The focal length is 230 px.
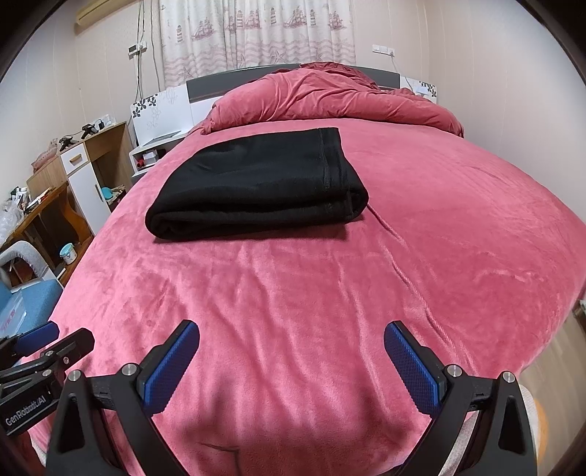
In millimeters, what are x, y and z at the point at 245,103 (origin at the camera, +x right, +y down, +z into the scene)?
(-233, -770, 938)

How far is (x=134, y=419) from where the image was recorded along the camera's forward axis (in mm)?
39

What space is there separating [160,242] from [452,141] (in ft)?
3.871

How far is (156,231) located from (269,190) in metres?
0.179

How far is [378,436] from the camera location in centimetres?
12.2

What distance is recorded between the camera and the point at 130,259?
0.285 m

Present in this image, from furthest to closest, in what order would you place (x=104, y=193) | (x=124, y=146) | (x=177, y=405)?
1. (x=124, y=146)
2. (x=104, y=193)
3. (x=177, y=405)

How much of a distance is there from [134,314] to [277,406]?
0.191 metres

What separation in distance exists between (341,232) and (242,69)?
72.12 inches

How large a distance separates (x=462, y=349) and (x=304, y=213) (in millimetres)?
229

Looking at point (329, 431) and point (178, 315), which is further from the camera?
point (178, 315)

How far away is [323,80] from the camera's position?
104.6 centimetres

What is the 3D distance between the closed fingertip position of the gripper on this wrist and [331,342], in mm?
82

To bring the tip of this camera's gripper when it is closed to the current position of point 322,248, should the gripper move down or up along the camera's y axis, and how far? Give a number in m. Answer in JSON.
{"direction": "up", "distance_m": 0.046}

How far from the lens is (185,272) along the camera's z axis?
0.261m

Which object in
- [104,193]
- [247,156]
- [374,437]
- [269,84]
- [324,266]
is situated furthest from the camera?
[104,193]

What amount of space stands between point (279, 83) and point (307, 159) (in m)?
1.054

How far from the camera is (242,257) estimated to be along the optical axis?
274 millimetres

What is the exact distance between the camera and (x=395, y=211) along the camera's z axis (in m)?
0.315

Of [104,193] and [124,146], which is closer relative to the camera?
[104,193]

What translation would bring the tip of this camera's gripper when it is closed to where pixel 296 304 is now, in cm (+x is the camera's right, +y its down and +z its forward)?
(0.5, 1.2, 9.4)

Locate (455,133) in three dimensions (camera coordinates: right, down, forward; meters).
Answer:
(1.124, -0.841, 1.069)

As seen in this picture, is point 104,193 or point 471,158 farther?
point 104,193

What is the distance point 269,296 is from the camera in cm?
23.3

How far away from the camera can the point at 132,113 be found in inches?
51.15

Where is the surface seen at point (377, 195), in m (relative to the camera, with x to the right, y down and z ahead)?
(0.145, -0.100, 0.350)

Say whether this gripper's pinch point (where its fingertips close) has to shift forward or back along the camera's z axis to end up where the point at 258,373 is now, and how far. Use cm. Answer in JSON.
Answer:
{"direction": "forward", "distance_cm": 4.4}
